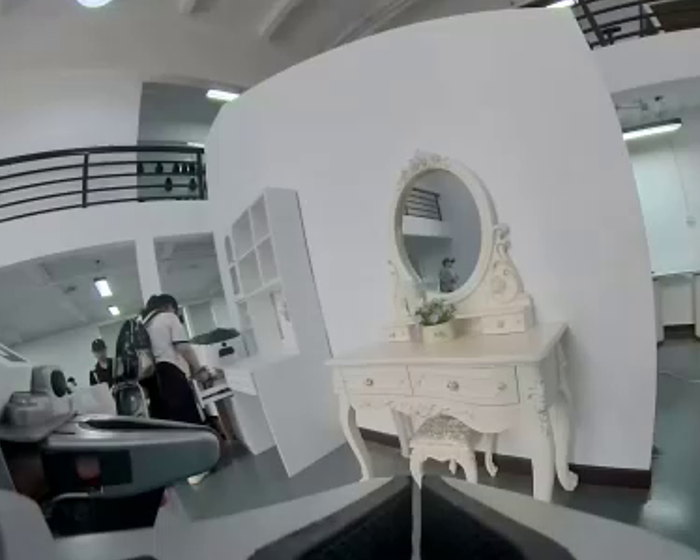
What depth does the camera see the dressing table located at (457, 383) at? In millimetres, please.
It's about 773 millimetres away.
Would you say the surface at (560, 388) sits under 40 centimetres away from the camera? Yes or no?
No.
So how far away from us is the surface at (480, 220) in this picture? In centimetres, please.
That's 110.1 centimetres.
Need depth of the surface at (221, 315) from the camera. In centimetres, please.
375.0 centimetres from the camera.
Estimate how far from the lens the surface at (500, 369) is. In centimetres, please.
67.2 centimetres from the camera.
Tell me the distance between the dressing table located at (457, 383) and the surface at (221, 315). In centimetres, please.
Close to 360.2 centimetres.
